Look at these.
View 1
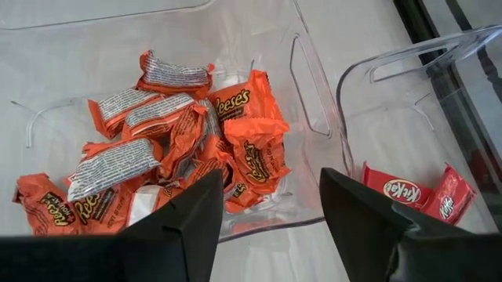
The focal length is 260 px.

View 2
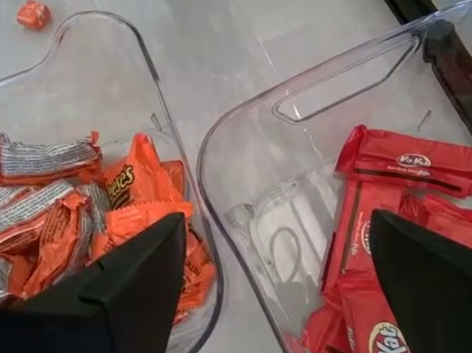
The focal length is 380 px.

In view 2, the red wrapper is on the right.
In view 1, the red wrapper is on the right.
